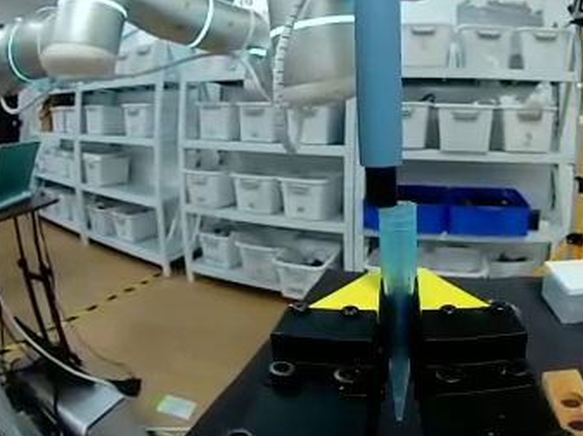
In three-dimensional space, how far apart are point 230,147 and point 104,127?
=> Approx. 1.41 m
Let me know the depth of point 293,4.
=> Approx. 0.31 m
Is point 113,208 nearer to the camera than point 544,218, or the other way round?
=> Point 544,218
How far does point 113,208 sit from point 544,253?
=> Approx. 3.32 m
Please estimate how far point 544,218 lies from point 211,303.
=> Approx. 2.12 m
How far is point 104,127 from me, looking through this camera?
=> Approx. 2.74 m
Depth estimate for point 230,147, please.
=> Approx. 2.14 m
